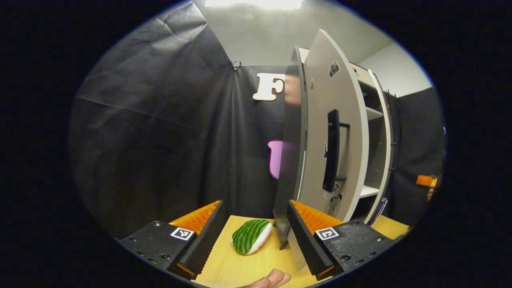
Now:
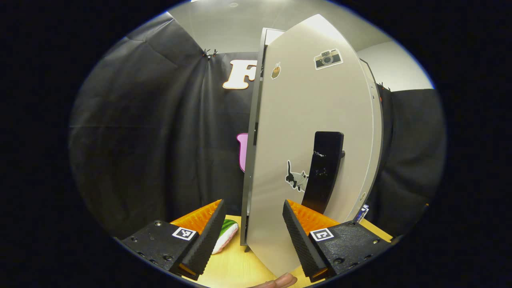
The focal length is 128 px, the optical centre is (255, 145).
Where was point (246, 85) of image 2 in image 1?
[274, 96]
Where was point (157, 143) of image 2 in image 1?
[196, 145]
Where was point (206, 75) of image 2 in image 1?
[234, 86]
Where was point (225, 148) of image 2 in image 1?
[255, 155]
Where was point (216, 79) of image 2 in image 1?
[244, 90]
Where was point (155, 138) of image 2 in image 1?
[195, 140]
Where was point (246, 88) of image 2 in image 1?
[274, 100]
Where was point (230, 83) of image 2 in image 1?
[259, 95]
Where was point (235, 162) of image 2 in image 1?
[265, 169]
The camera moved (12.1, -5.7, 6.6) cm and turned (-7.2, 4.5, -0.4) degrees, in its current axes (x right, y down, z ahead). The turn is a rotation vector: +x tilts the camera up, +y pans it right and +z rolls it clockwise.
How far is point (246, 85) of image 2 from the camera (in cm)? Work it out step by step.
In image 1: (274, 96)
Lens distortion: too large to triangulate
Depth by eye ≈ 68.6 cm
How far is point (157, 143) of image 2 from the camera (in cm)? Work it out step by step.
In image 1: (196, 145)
Lens distortion: too large to triangulate
Depth by eye ≈ 43.0 cm
